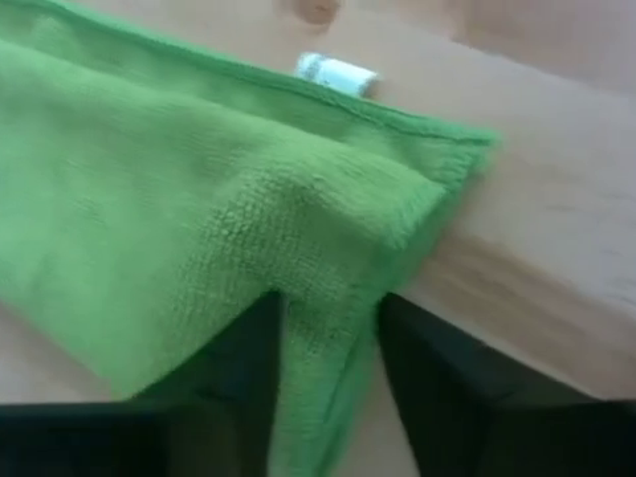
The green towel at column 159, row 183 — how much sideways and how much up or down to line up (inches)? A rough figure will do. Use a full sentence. Relative to where the gripper currently aims, the green towel at column 159, row 183 lies 2 inches left and 1 inch up.
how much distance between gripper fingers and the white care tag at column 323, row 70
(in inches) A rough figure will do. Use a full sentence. The straight-line distance between the gripper tips and the white care tag at column 323, row 70 is 3 inches.
